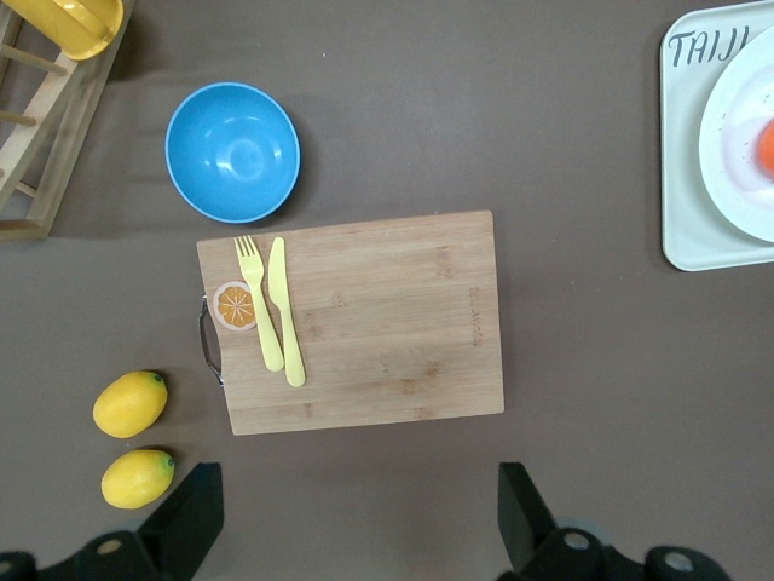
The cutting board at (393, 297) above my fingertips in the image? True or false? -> True.
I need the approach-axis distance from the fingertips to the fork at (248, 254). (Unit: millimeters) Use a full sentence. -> Along the tool axis, the fork at (248, 254) sits beyond the tool tip by 365 mm.
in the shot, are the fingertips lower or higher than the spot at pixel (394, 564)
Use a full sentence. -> The fingertips are higher in the shot.
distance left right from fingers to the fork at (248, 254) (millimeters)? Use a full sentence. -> Laterally, the fork at (248, 254) lies away from the gripper tips by 149 mm to the left.
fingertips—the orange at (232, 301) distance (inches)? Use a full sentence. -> The gap from the gripper tips to the orange at (232, 301) is around 16.1 in.
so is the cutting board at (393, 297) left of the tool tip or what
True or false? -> false
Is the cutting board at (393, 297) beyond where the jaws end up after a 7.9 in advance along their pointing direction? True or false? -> true
